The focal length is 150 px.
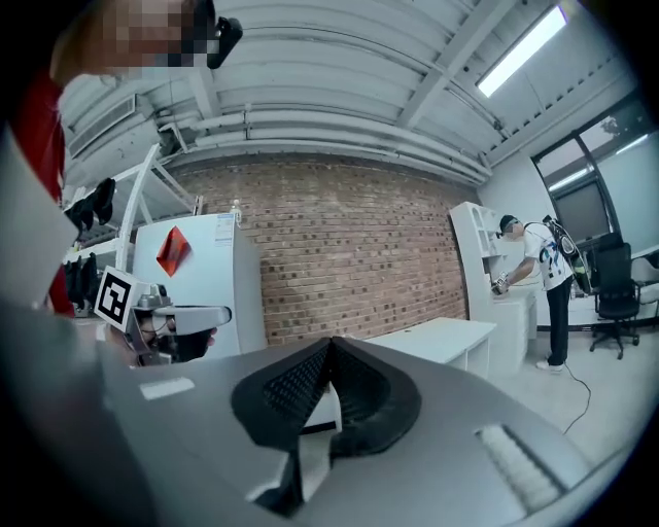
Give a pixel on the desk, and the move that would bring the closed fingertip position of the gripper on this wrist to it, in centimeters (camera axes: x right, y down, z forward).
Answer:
(438, 338), offset (75.3, 47.9, 78.1)

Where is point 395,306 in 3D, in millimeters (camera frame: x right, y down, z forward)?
(560, 384, 1248)

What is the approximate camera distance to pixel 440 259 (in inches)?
57.18

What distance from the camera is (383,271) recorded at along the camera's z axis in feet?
4.213

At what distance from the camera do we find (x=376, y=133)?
3.992 ft

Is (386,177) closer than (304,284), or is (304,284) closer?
(304,284)

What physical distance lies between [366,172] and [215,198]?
4.780 ft

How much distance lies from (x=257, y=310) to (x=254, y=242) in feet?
1.759

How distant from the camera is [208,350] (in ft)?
1.354

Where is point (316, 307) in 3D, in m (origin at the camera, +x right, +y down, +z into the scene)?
(-0.104, 0.337, 1.115)

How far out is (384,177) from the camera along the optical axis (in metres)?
1.500

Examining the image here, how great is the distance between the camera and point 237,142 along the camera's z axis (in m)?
1.037

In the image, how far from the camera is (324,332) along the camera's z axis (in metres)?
1.090

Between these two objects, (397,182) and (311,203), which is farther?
(397,182)

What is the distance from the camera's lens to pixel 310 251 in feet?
3.890

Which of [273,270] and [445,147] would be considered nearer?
[273,270]

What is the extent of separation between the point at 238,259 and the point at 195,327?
0.469 metres

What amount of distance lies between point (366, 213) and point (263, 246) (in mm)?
924
